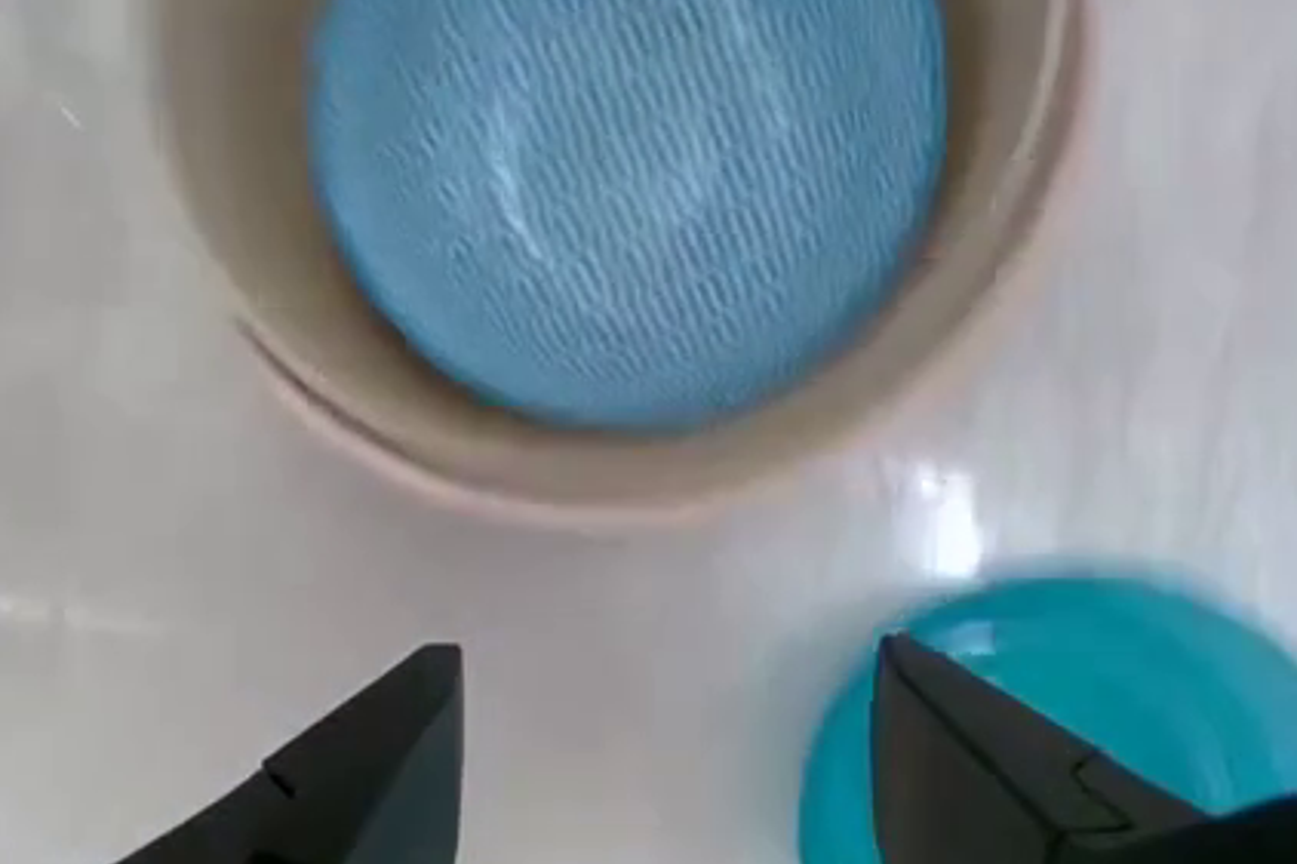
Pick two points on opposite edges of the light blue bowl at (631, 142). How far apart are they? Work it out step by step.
Real size ≈ 12.4 cm
Edges: (324, 196), (929, 196)
Size in the image = 929 − 324 = 605 px
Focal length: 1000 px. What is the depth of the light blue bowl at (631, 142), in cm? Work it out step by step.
Distance from the camera = focal length × real size / size in the image = 1000 × 12.4 / 605 = 20.5 cm
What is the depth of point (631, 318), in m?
0.201
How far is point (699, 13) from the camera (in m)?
0.202
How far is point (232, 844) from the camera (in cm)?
6.5
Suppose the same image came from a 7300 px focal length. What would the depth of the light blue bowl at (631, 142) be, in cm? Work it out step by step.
Distance from the camera = focal length × real size / size in the image = 7300 × 12.4 / 605 = 149.6 cm
